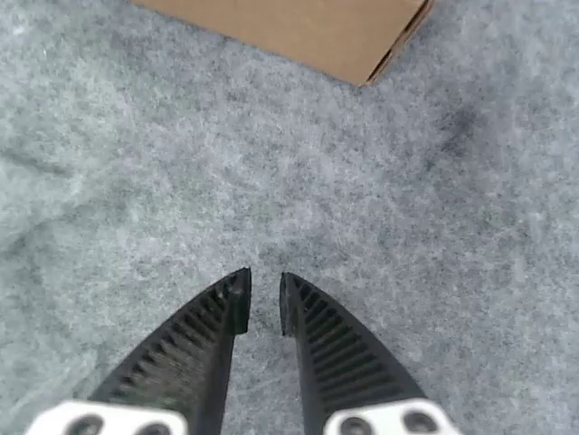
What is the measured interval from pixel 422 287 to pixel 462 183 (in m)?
0.042

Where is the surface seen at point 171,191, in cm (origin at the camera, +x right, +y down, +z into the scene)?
(-4.3, -0.9, 14.0)

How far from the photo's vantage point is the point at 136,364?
0.089 metres

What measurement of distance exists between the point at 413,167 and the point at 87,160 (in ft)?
0.374

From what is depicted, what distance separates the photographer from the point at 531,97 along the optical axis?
159mm

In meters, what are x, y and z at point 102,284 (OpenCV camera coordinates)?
(-0.064, 0.022, 0.134)

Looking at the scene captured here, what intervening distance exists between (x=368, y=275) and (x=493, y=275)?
4.7 centimetres

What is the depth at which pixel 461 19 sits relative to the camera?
15.8 cm

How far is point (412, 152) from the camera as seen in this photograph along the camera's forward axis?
0.498 feet

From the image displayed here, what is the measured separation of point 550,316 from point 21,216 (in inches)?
7.41

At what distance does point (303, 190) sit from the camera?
0.479 feet

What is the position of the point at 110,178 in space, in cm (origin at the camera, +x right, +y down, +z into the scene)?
(-6.3, -1.3, 13.7)

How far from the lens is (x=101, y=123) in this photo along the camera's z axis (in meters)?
0.138

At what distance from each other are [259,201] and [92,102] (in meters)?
0.065

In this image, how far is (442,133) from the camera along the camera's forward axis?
154mm

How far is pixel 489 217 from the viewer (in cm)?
15.3

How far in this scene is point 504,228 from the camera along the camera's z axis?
154mm
